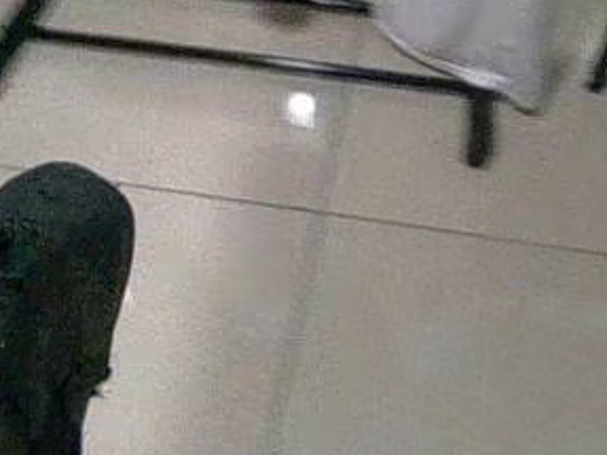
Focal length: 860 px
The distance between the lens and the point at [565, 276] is 895 mm.
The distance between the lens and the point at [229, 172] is 994 mm.
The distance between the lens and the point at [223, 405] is 852 mm.
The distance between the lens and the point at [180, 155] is 1013 mm.
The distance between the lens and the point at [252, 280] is 924 mm.
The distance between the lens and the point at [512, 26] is 938 mm.
